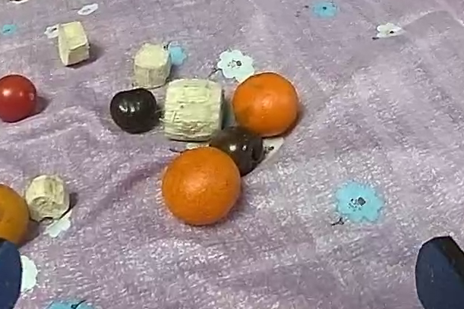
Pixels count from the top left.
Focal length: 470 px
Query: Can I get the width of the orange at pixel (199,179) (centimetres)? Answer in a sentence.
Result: To grasp the orange at pixel (199,179), the gripper must open about 3.4 centimetres.
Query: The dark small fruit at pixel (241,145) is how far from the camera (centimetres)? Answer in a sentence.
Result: In camera coordinates, the dark small fruit at pixel (241,145) has a depth of 22.1 centimetres.
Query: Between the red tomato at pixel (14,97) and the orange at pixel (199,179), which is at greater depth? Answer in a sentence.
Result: When the red tomato at pixel (14,97) and the orange at pixel (199,179) are compared by camera distance, the farther is the red tomato.
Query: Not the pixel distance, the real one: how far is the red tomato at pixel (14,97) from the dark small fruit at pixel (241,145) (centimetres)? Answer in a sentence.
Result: The segment joining the red tomato at pixel (14,97) and the dark small fruit at pixel (241,145) has a length of 13.6 centimetres.
